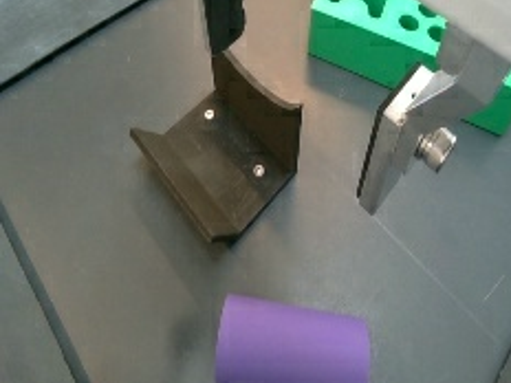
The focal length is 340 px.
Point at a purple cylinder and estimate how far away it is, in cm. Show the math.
Location: (309, 357)
Endpoints: (219, 340), (368, 370)
Size in the image = √((368 − 219)² + (370 − 340)²) = 152 px
Actual size ≈ 9.8 cm
Depth = focal length × actual size ÷ size in the image = 340 × 9.8 ÷ 152 = 21.9 cm
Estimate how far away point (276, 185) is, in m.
0.330
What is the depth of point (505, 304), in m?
0.289
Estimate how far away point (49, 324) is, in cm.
27.6
